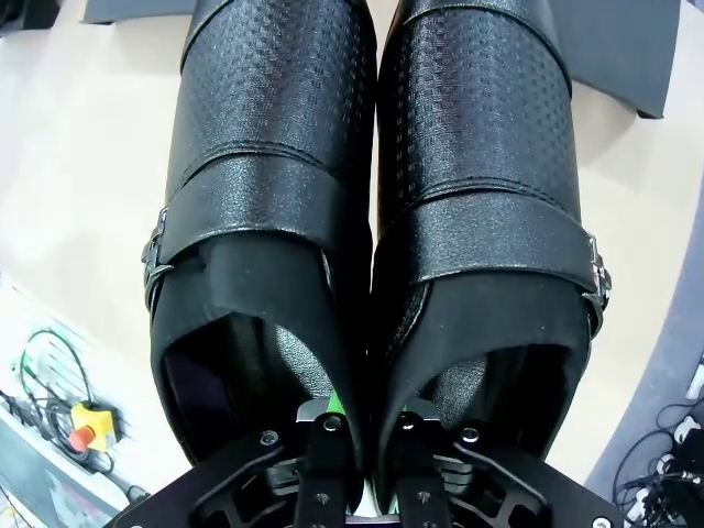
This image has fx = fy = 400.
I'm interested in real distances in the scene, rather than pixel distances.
**Question:** What's the straight distance from the point at (322, 195) over to the point at (519, 177)? Reply in plain English.
**Answer:** Roughly 5.3 cm.

**Question:** What's the camera's distance to the point at (322, 195)? Reply in plain English.
**Answer:** About 10.3 cm.

**Question:** What distance is the point at (59, 66) from the camera at? Reply in plain English.
**Answer:** The camera is 41.5 cm from the point at (59, 66).

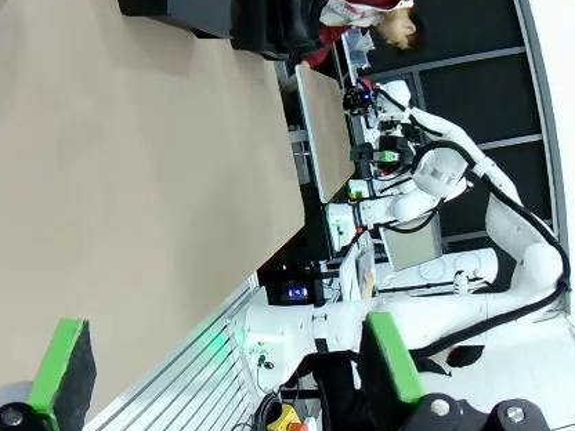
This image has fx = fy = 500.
**Question:** What's the straight distance from the point at (408, 80) over to the point at (517, 79)? Reply in plain English.
**Answer:** Roughly 105.3 cm.

**Question:** What's the camera's distance to the point at (517, 79)? Reply in plain English.
**Answer:** About 421.1 cm.

**Question:** What distance is the point at (47, 130) from the camera at? Reply in plain English.
**Answer:** The camera is 40.5 cm from the point at (47, 130).

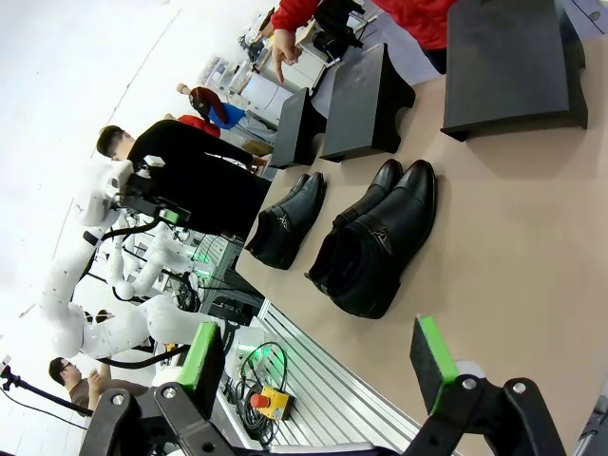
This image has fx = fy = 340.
**Question:** What's the straight distance from the point at (514, 214) over to the point at (383, 24)? Reply in plain English.
**Answer:** Roughly 372.7 cm.

**Question:** What's the camera's distance to the point at (216, 36)? Reply in plain English.
**Answer:** About 500.4 cm.

**Question:** What distance is the point at (70, 27) from the camera at? Reply in plain English.
**Answer:** The camera is 382.4 cm from the point at (70, 27).

